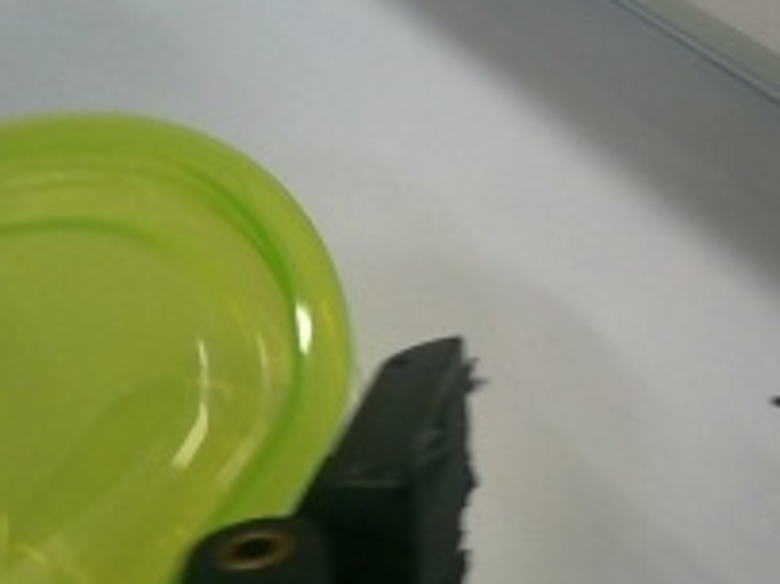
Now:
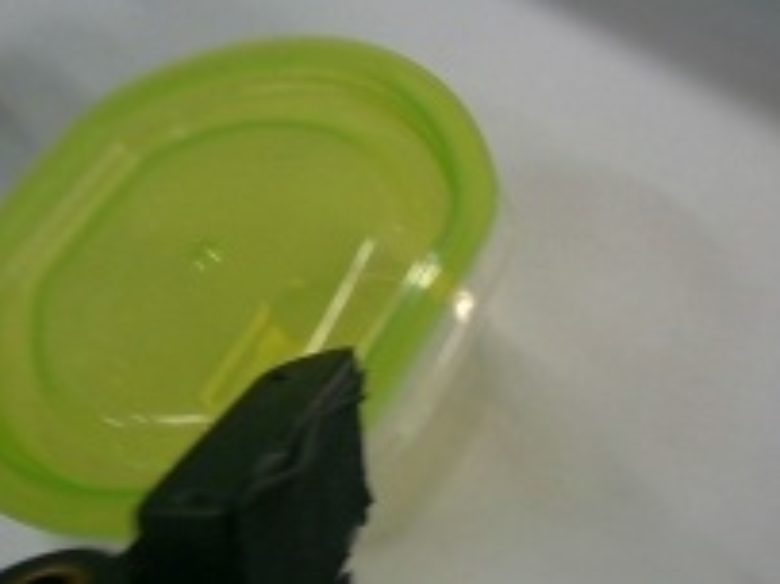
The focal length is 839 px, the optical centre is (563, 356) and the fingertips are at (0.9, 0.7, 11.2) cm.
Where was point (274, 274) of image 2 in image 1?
[58, 432]
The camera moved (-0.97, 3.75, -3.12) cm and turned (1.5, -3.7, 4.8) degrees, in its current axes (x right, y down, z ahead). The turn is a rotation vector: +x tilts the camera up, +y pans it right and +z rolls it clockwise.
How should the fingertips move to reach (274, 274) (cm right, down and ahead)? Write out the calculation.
Same point in image 1: (58, 432)
Lens distortion: small
With the camera's turn undone = (58, 432) rotated by (-1.5, 3.7, -4.8) degrees = (136, 490)
Shift in y = 490 - 274 = 216 px
Pixels from centre = 490 - 356 = 134 px
Depth = (focal length * move down - pixels from centre * move ahead) / shift = (839 * 3.75 - 134 * (-3.12)) / 216 = (3146.25 - (-418.08)) / 216 = 3564.33 / 216 = 16.5 cm
Right of the camera = (x - centre x) * depth / focal length = (274 - 563) * 16.5 / 839 = -5.7 cm
Down from the camera = (y - centre y) * depth / focal length = (274 - 356) * 16.5 / 839 = -1.6 cm
Offset = (right, down, depth) - fingertips = (-5.7, -1.6, 16.5) - (0.9, 0.7, 11.2) = (-6.6, -2.3, 5.3) cm
Would the fingertips close on that exact spot? no
